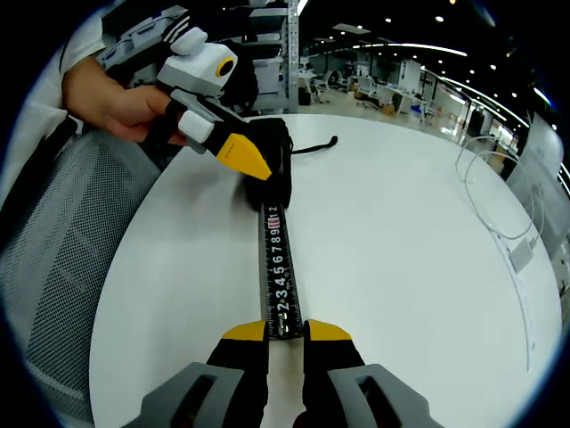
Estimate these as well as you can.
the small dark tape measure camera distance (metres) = 0.13
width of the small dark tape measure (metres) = 0.02
